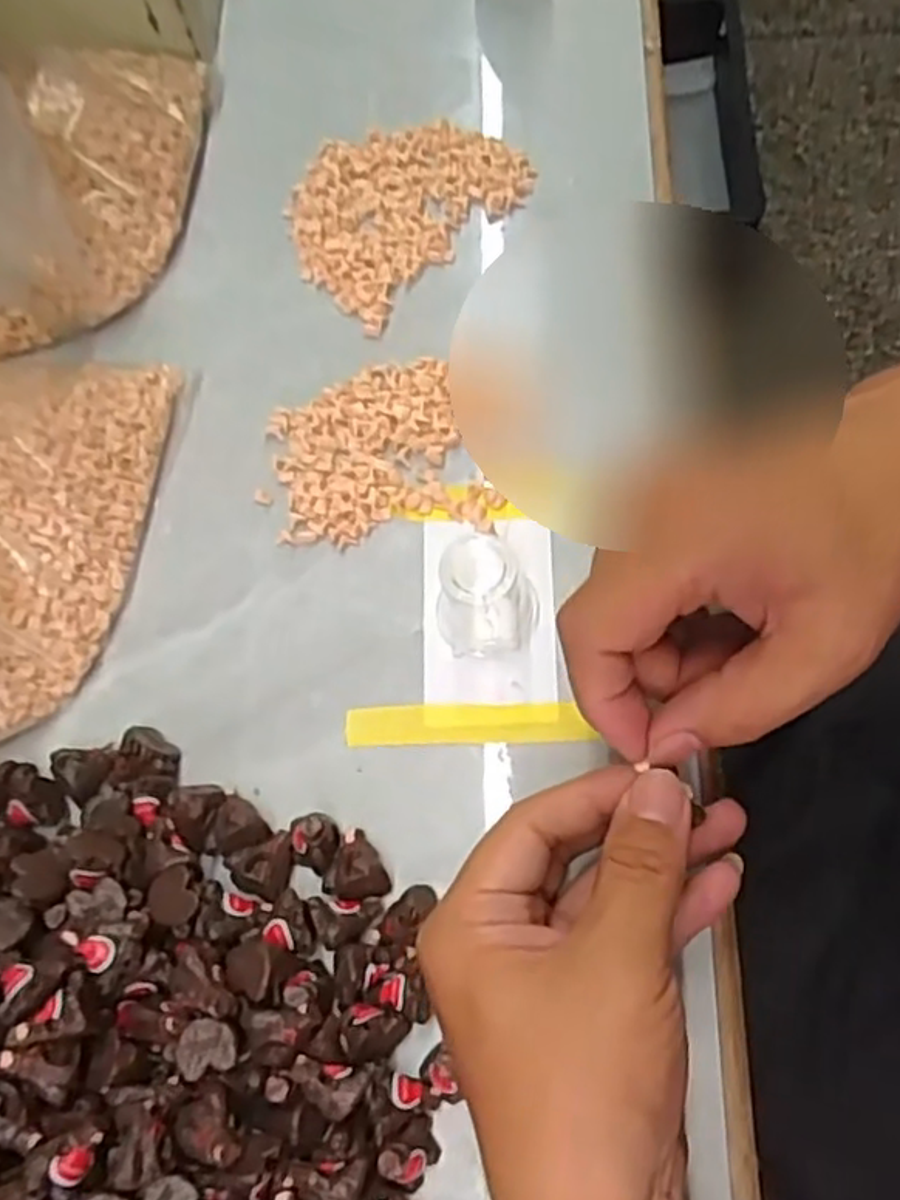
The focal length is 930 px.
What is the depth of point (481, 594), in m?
0.325
